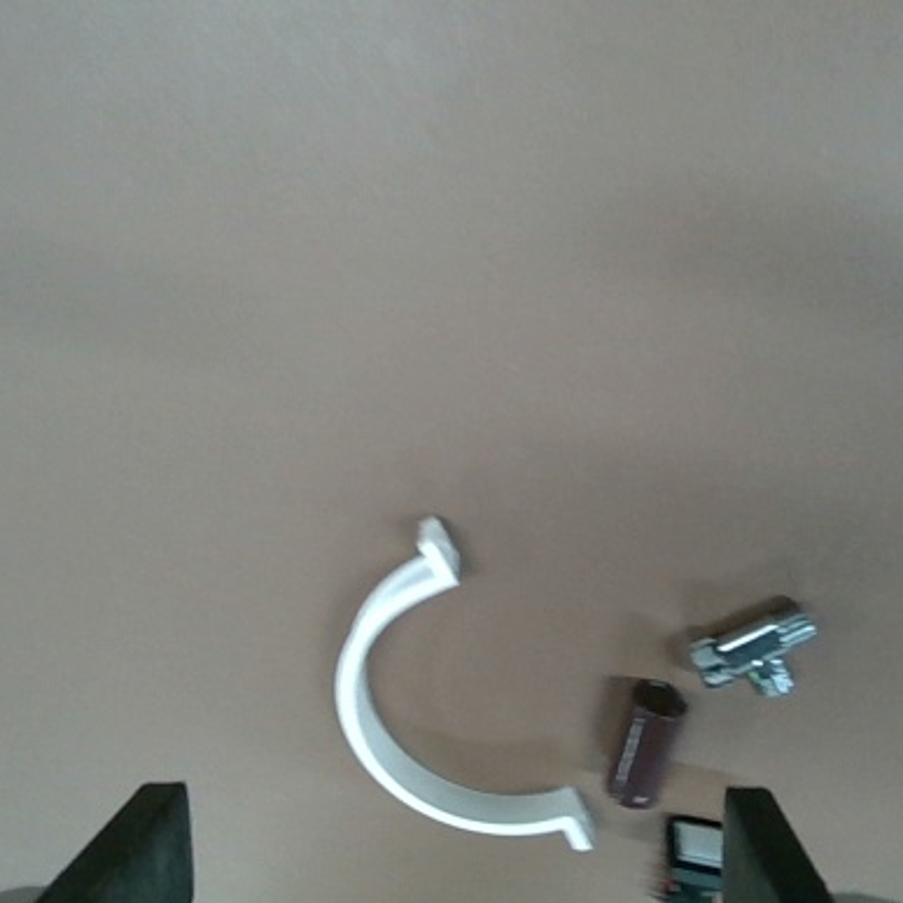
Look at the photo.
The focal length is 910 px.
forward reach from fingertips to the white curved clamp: 12.2 inches
